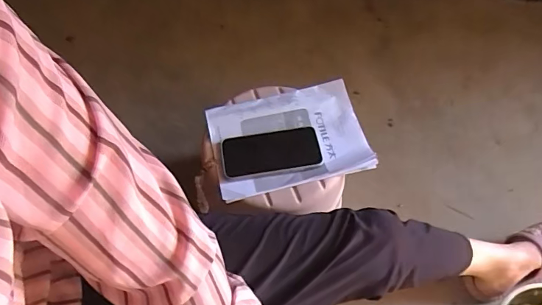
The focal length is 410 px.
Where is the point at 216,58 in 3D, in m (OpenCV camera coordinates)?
(-0.177, -0.303, 1.340)

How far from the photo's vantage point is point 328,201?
0.689m

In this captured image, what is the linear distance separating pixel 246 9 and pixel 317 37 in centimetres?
22.7

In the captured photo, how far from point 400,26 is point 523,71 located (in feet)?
1.144

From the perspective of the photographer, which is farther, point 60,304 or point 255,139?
point 255,139

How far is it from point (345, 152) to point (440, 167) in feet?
1.319

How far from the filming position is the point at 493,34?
1158 mm

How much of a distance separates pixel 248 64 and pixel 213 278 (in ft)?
3.195

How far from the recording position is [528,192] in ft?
3.059

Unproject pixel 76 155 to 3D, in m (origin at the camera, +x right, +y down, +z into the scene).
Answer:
(-0.114, 0.002, 0.243)

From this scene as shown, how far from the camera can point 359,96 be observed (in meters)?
1.082

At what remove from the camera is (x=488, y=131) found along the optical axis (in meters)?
1.023

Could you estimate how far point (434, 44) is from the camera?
3.710 feet

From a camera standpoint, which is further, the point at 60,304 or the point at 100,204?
the point at 60,304

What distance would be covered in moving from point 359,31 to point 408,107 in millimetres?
284

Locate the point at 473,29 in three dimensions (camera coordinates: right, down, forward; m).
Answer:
(0.566, -0.343, 1.162)

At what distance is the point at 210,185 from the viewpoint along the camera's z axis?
0.689m

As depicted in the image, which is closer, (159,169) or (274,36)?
(159,169)

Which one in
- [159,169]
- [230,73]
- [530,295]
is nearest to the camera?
[159,169]

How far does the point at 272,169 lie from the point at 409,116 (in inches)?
21.00

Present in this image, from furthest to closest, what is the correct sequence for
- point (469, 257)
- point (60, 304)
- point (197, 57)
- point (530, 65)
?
point (197, 57) > point (530, 65) > point (469, 257) > point (60, 304)

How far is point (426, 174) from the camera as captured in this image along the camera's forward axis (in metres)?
0.983

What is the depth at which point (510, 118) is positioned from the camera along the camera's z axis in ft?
3.379
